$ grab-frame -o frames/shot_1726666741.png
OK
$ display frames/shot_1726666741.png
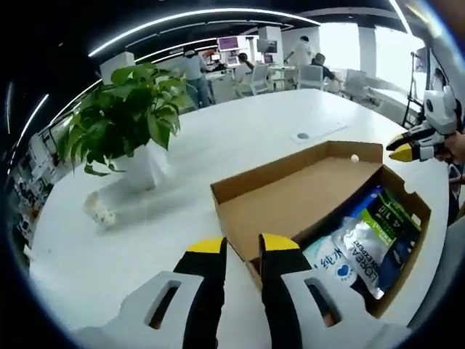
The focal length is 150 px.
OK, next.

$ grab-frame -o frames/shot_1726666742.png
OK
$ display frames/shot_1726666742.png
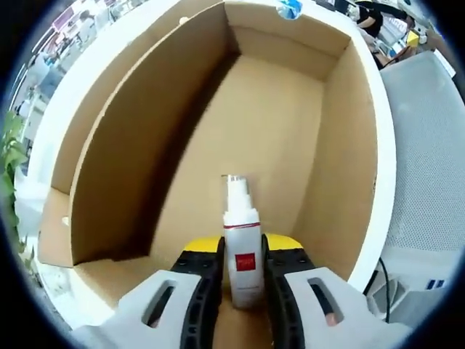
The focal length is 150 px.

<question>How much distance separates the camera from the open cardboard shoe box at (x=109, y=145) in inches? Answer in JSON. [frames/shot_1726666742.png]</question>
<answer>{"estimate_in": 2.9}</answer>
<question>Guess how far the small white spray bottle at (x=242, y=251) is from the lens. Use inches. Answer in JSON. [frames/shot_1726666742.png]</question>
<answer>{"estimate_in": 4.0}</answer>
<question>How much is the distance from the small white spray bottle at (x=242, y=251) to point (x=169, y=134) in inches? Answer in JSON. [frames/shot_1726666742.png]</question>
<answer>{"estimate_in": 4.9}</answer>
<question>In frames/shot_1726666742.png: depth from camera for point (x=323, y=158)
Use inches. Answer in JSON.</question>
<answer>{"estimate_in": 4.9}</answer>
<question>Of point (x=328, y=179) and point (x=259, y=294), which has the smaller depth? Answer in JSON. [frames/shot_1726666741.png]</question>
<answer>{"estimate": "point (x=259, y=294)"}</answer>
